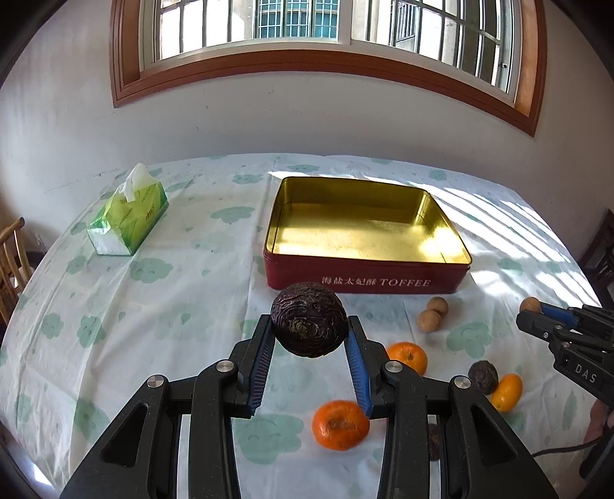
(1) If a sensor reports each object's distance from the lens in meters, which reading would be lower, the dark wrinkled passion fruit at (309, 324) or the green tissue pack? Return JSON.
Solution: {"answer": "the dark wrinkled passion fruit"}
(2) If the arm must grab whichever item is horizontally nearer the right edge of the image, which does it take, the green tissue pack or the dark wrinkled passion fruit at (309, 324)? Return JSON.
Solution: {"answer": "the dark wrinkled passion fruit"}
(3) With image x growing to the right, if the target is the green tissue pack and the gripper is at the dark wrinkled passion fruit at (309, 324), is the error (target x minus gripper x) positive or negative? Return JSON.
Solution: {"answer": "negative"}
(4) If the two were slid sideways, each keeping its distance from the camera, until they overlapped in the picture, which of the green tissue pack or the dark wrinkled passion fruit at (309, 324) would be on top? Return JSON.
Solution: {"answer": "the dark wrinkled passion fruit"}
